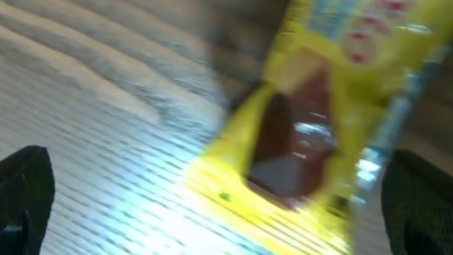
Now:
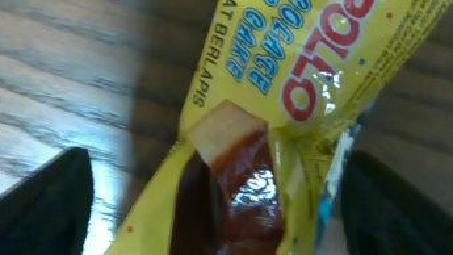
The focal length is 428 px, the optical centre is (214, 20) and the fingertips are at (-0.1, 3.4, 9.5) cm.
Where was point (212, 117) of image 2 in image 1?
[289, 58]
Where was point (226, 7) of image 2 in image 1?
out of view
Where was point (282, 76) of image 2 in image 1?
[348, 30]
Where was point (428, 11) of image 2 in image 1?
out of view
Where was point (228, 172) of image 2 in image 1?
[297, 100]
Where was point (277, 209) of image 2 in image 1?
[332, 131]
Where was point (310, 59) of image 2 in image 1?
[369, 19]
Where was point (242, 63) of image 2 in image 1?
[316, 20]
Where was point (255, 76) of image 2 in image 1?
[326, 30]
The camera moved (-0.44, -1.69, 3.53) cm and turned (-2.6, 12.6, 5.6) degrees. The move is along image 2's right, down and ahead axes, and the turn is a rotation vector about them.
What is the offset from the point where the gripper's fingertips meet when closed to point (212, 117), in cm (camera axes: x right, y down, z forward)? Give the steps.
Same point in image 1: (289, 58)
Lens distortion: small
Without the rotation = (289, 58) rotated by (2.6, -12.6, -5.6) degrees = (197, 35)
Shift in y = 35 - 117 = -82 px
Pixels from centre = 35 - 20 = 15 px
Depth = (focal length · move down - pixels from centre · move ahead) / shift = (428 · (-1.69) - 15 · 3.53) / (-82) = (-723.32 - 52.95) / (-82) = -776.27 / (-82) = 9.5 cm
Right of the camera = (x - centre x) · depth / focal length = (212 - 214) · 9.5 / 428 = 0.0 cm
Down from the camera = (y - centre y) · depth / focal length = (117 - 20) · 9.5 / 428 = 2.2 cm
From the fingertips = (right, down, depth) - fingertips = (0.0, 2.2, 9.5) - (-0.1, 3.4, 9.5) = (0.1, -1.2, 0.0) cm
Is that point where the fingertips would close? maybe
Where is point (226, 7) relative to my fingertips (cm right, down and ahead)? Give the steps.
Same point in image 1: out of view, so can't triangulate
Depth by eye ≈ 10.2 cm
Right of the camera = (x - centre x) · depth / focal length = (226 - 214) · 10.2 / 428 = 0.3 cm
Down from the camera = (y - centre y) · depth / focal length = (7 - 20) · 10.2 / 428 = -0.3 cm
From the fingertips = (right, down, depth) - fingertips = (0.3, -0.3, 10.2) - (-0.1, 3.4, 9.5) = (0.4, -3.7, 0.7) cm
Is that point where the fingertips would close? no
